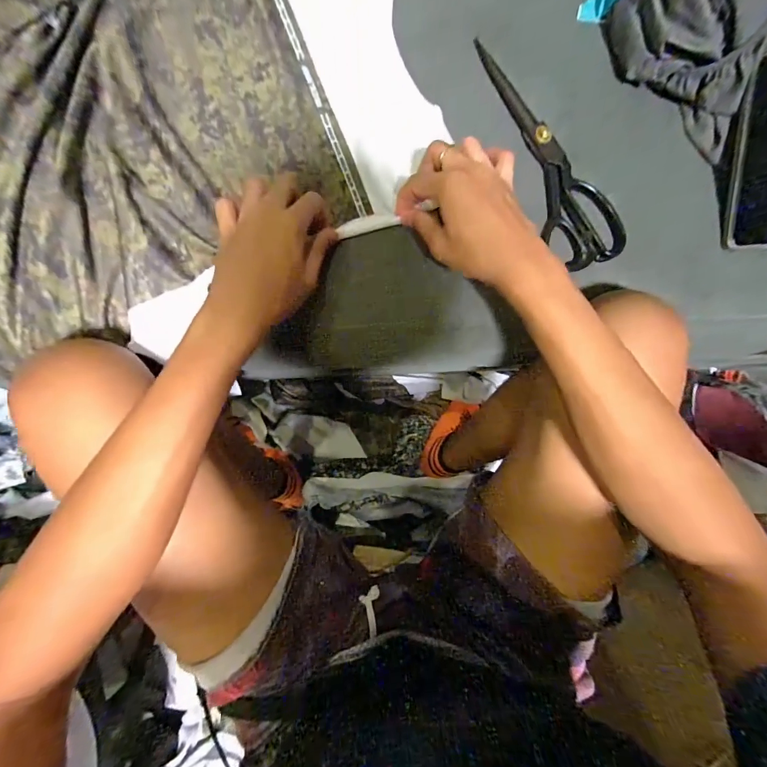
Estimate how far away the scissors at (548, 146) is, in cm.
35.2
